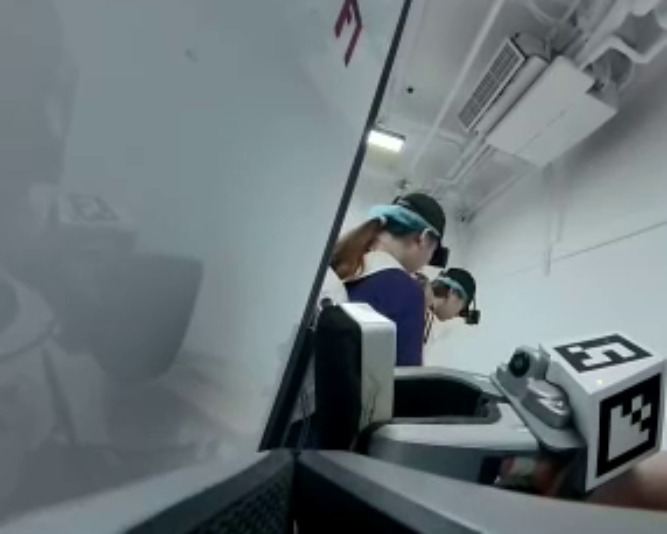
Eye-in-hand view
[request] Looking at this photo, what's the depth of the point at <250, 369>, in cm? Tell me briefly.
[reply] The range from the camera to the point at <250, 369> is 26.8 centimeters.
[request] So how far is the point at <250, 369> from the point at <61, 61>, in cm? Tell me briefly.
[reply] The distance separating the point at <250, 369> and the point at <61, 61> is roughly 23.9 centimeters.
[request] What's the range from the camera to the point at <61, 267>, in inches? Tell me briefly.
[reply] The point at <61, 267> is at a depth of 3.8 inches.
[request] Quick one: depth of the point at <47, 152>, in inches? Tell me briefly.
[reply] The point at <47, 152> is at a depth of 3.3 inches.
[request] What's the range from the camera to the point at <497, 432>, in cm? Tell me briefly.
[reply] In camera coordinates, the point at <497, 432> has a depth of 18.3 centimeters.
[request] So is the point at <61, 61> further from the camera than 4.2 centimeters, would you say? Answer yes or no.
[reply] Yes
